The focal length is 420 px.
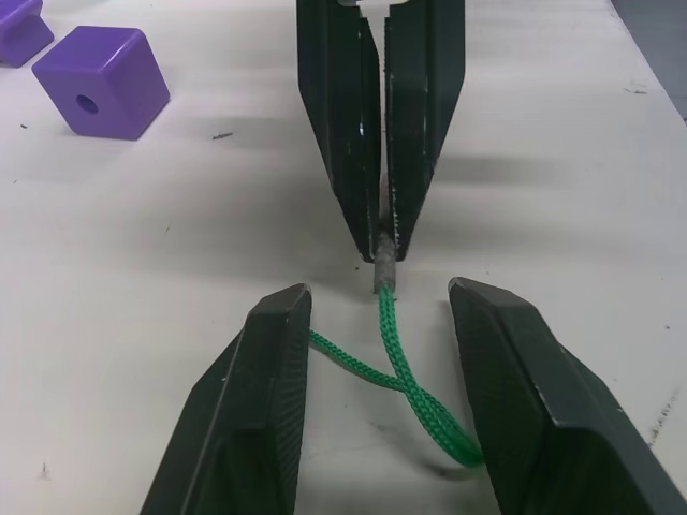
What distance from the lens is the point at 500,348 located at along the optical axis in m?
0.069

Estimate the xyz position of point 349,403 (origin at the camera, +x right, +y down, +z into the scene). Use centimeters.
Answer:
(0.2, 3.2, 9.2)

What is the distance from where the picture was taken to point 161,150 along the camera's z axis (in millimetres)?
154

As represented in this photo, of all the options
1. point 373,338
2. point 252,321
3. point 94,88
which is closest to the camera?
point 252,321

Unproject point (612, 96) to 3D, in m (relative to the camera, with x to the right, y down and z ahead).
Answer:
(0.103, -0.061, 0.159)

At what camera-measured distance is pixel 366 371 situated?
0.313ft

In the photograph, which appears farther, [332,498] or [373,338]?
[373,338]

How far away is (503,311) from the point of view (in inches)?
2.86

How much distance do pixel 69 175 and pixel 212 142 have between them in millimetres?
51

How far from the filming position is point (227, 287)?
11.3 centimetres

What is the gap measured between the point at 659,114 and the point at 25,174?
22.9 centimetres

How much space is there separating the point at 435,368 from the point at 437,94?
0.059 metres

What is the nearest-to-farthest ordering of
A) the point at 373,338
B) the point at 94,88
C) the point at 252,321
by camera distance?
1. the point at 252,321
2. the point at 373,338
3. the point at 94,88

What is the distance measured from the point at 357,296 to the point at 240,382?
1.97 inches

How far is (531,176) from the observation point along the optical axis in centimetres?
13.2

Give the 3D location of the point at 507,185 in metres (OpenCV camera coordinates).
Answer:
(0.051, -0.022, 0.130)

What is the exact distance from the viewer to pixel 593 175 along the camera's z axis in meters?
0.132

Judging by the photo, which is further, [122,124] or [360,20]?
[122,124]

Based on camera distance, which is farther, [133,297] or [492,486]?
[133,297]

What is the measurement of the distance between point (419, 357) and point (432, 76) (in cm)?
6.1

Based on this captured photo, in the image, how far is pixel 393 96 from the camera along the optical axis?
0.281 ft

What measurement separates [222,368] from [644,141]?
6.05 inches

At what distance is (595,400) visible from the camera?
5.8cm
